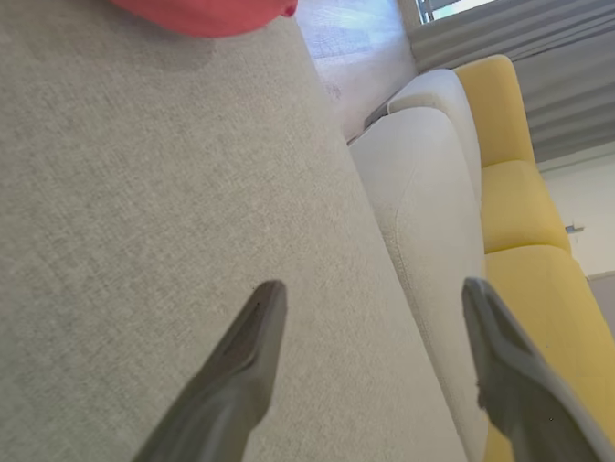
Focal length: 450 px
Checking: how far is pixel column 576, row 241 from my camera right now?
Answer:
approx. 209.1 cm
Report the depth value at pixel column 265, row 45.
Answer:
approx. 29.2 cm
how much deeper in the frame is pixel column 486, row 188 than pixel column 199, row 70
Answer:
approx. 210.2 cm
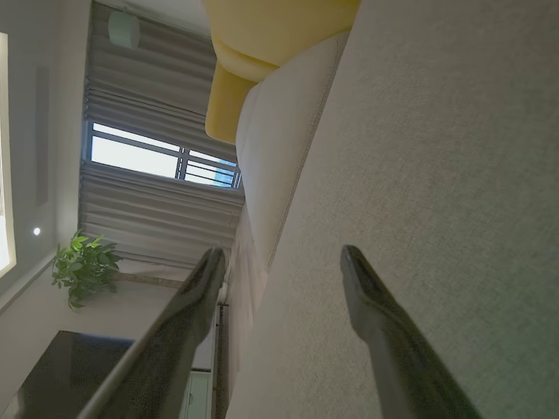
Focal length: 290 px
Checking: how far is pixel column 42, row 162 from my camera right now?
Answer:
approx. 319.0 cm
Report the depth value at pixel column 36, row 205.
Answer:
approx. 320.8 cm
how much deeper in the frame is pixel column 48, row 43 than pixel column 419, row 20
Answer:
approx. 267.9 cm
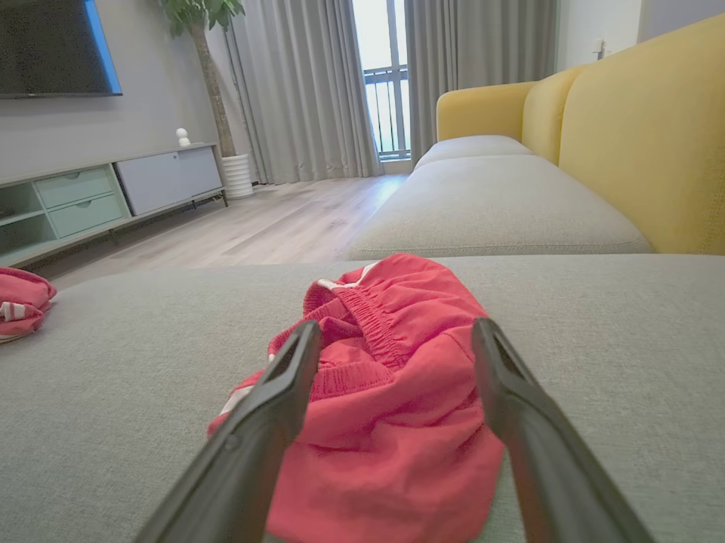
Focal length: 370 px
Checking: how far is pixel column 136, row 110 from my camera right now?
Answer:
approx. 285.4 cm
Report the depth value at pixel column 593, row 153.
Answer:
approx. 101.9 cm
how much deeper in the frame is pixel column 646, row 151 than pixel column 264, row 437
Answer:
approx. 61.0 cm
